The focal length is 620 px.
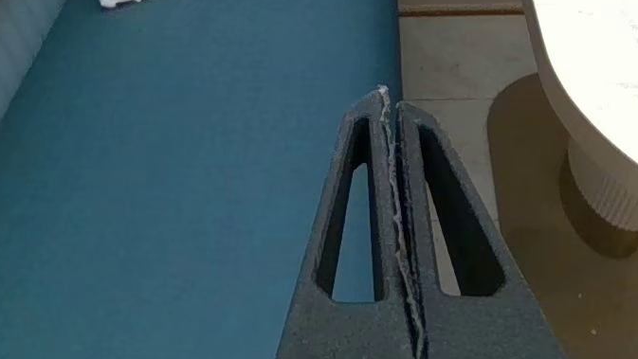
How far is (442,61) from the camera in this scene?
1.57 metres

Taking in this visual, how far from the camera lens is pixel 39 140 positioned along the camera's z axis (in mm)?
827

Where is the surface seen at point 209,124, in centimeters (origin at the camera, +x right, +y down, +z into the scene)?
(-14.3, -7.4, 81.2)

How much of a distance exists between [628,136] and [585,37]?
3.37 inches

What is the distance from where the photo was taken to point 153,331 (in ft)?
2.08

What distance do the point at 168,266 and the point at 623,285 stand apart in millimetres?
819

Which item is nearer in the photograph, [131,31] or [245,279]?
[245,279]

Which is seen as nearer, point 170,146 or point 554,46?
point 554,46

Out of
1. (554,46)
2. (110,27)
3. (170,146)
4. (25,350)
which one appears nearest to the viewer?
(554,46)

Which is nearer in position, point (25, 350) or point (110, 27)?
point (25, 350)

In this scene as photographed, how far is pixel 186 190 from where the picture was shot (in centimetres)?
74.5

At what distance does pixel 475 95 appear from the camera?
4.851ft

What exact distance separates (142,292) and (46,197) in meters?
0.20

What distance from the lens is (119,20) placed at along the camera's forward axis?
982 mm

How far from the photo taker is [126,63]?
0.91 meters

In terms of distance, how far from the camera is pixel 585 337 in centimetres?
104.3

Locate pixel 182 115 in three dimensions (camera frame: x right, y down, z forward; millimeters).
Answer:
(-181, -88, 827)

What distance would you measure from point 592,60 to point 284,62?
22.33 inches

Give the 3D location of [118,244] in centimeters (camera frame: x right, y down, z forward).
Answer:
(-22.4, 7.2, 70.5)

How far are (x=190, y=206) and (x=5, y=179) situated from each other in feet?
0.84

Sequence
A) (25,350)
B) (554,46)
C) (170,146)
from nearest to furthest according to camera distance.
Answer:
(554,46), (25,350), (170,146)

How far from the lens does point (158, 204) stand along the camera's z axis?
73.6cm

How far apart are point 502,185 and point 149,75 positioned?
2.402ft
